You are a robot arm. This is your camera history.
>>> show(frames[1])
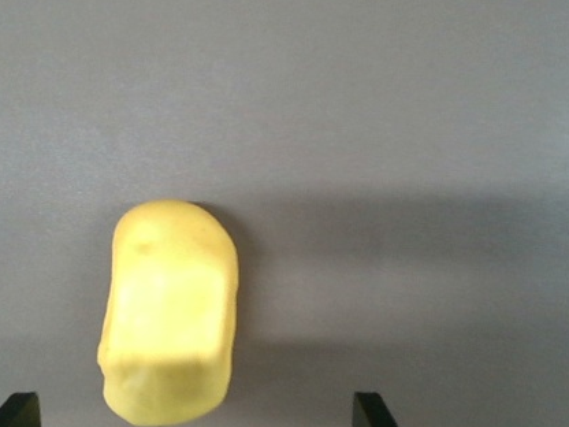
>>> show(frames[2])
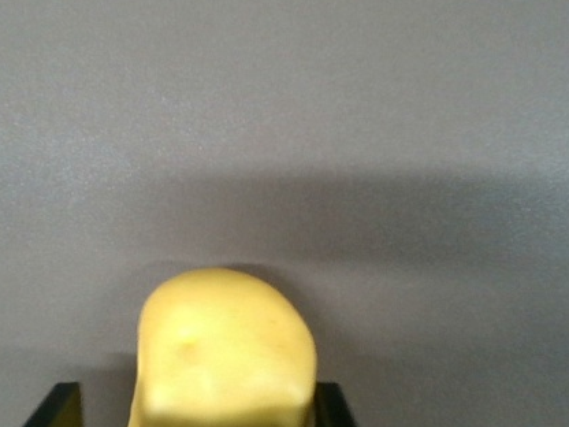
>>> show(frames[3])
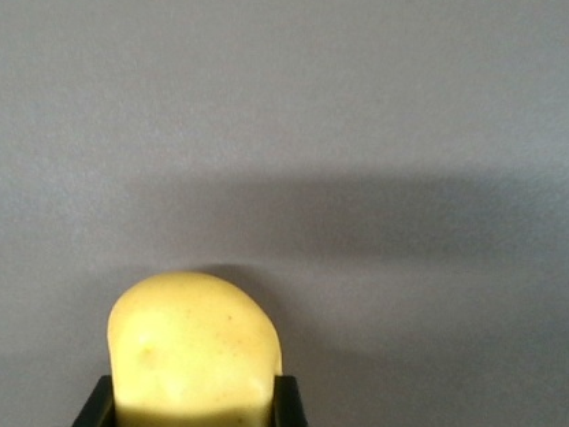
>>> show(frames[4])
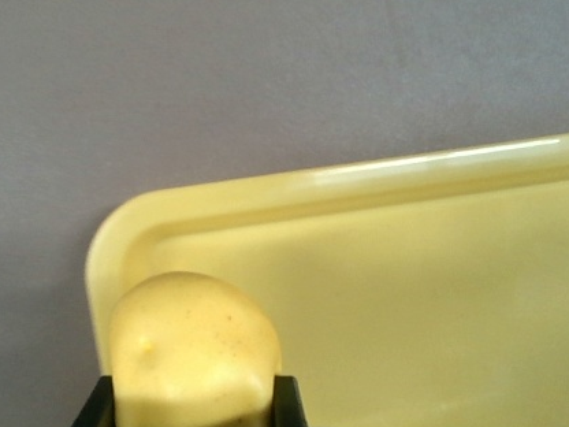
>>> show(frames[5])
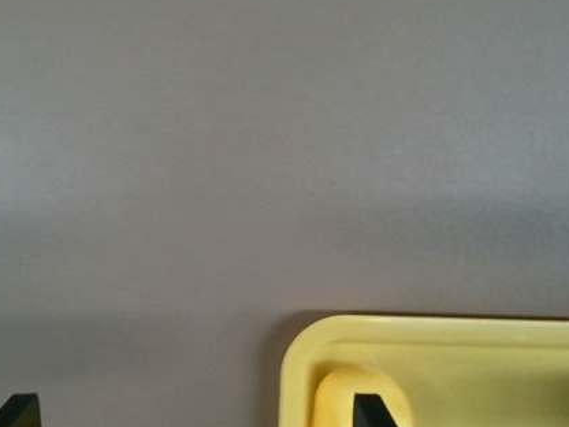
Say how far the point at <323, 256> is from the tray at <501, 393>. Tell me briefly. 5.7 inches or so.
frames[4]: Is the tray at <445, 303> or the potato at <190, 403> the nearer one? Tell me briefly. the potato
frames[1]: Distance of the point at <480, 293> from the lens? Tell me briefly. Roughly 9.3 inches from the viewpoint.
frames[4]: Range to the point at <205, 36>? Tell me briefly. It's 9.9 inches away.
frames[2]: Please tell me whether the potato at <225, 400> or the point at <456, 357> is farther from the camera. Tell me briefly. My answer is the point at <456, 357>.
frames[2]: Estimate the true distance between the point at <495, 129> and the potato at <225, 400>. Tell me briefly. I get 4.5 inches.
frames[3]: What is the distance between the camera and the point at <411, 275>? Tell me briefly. Looks like 7.1 inches.
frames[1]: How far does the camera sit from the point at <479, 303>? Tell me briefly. It's roughly 9.3 inches from the lens.
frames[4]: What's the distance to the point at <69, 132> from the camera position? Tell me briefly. Approximately 9.6 inches.
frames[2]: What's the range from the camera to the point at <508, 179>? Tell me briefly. Depth: 6.8 inches.
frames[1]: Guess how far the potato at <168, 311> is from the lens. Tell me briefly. Close to 7.2 inches.
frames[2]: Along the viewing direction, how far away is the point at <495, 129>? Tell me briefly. That's 6.7 inches.
